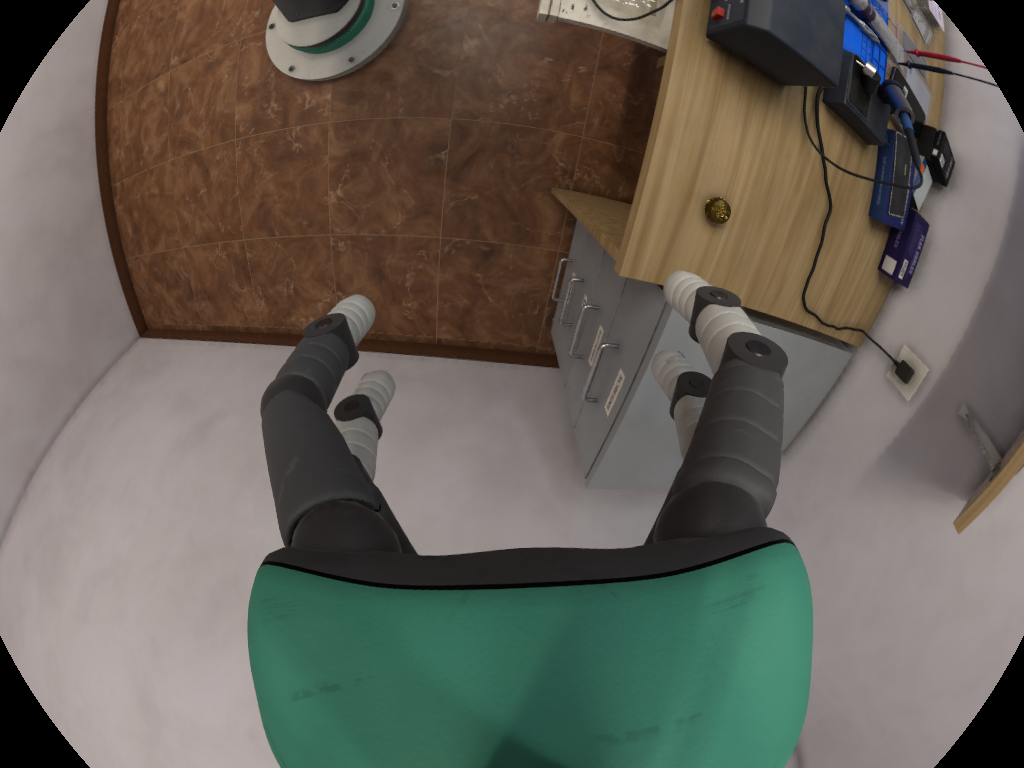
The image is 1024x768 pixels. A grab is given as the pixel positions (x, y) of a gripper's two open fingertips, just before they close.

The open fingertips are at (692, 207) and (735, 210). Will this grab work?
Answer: Yes

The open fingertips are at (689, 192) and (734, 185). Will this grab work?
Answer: No

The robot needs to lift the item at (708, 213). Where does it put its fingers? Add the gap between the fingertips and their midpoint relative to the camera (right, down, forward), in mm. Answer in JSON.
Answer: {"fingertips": [[707, 227], [721, 190]], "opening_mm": 54, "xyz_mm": [256, -220, 343]}

